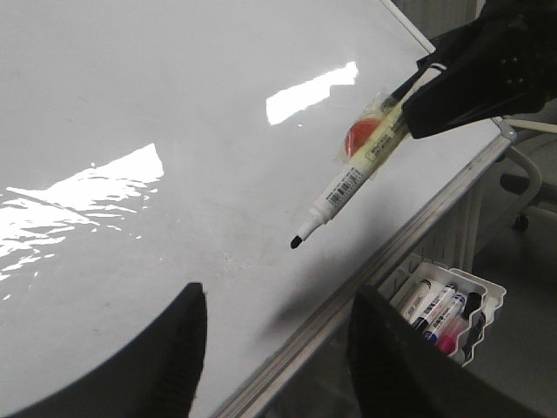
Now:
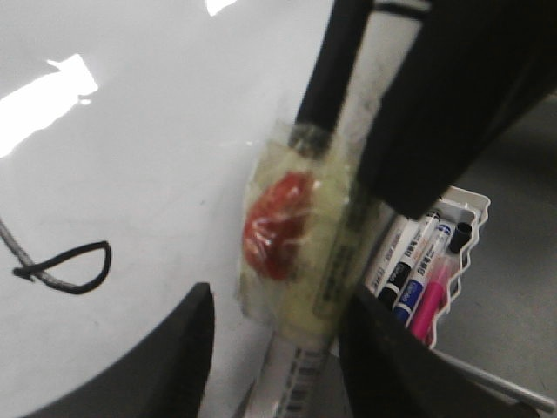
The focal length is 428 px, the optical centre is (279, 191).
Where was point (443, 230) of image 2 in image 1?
[458, 298]
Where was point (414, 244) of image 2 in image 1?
[433, 305]
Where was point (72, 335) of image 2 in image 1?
[213, 262]
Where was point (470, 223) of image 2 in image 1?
[481, 294]
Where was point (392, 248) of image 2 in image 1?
[414, 306]
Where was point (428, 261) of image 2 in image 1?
[443, 319]
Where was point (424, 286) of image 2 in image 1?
[438, 337]
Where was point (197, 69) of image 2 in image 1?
[290, 138]
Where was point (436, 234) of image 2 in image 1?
[452, 301]
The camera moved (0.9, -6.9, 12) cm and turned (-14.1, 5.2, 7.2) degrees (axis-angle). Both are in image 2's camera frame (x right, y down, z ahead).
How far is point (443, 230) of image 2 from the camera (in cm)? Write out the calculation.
Same point in image 1: (458, 298)
Lens distortion: small
Corrected for the turn = (458, 298) rotated by (14.1, -5.2, -7.2) degrees = (415, 170)
Shift in y = 170 − 230 = -60 px
Pixels from centre = 170 − 191 = -21 px
Depth = (focal length × move down − pixels from centre × move ahead) / shift = (428 × (-6.9) − (-21) × 12) / (-60) = (-2953.2 − (-252)) / (-60) = -2701.2 / (-60) = 45.0 cm
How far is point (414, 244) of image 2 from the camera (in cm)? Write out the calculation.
Same point in image 1: (433, 305)
Lens distortion: small
Corrected for the turn = (433, 305) rotated by (14.1, -5.2, -7.2) degrees = (392, 179)
Shift in y = 179 − 244 = -65 px
Pixels from centre = 179 − 191 = -12 px
Depth = (focal length × move down − pixels from centre × move ahead) / shift = (428 × (-6.9) − (-12) × 12) / (-65) = (-2953.2 − (-144)) / (-65) = -2809.2 / (-65) = 43.2 cm
